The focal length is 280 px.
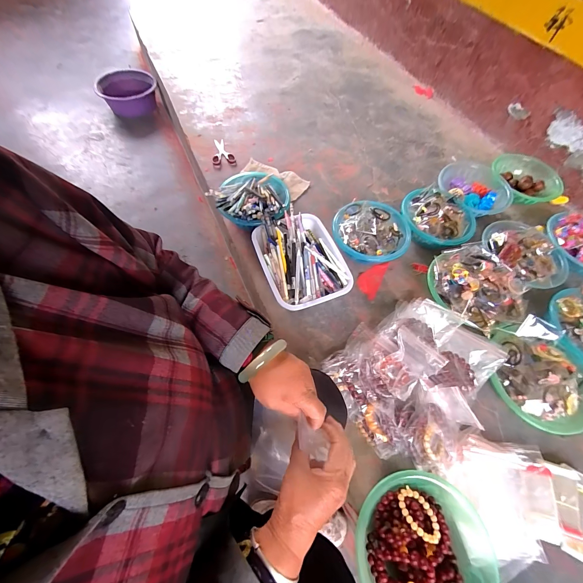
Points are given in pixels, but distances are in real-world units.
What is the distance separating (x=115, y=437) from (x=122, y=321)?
0.085m

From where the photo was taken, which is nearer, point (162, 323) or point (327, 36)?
point (162, 323)

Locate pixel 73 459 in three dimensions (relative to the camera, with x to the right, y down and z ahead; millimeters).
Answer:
(-120, 93, 156)

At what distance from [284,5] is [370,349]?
2353 mm

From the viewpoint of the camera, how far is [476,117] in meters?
1.223

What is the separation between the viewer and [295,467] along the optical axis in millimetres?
318

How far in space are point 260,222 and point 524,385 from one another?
0.763 m

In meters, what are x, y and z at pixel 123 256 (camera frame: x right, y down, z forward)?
(-0.152, -0.031, 0.254)

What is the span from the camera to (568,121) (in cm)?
95.6

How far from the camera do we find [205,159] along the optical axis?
3.529 ft

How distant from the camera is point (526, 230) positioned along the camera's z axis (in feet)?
2.796

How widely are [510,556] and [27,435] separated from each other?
80.4cm

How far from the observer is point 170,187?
4.040 feet

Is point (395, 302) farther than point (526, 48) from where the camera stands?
No

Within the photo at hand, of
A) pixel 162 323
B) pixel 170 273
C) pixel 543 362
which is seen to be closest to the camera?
pixel 162 323

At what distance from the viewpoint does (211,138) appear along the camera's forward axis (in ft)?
3.791

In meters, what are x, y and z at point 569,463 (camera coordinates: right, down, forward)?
(0.612, 0.380, 0.623)

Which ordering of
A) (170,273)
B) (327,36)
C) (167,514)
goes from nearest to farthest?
(167,514), (170,273), (327,36)

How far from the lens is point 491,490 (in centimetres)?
57.5

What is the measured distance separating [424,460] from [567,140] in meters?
1.182

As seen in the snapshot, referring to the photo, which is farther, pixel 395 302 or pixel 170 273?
pixel 395 302

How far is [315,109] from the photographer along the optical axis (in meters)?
1.231

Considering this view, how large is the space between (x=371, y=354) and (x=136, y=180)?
4.150ft
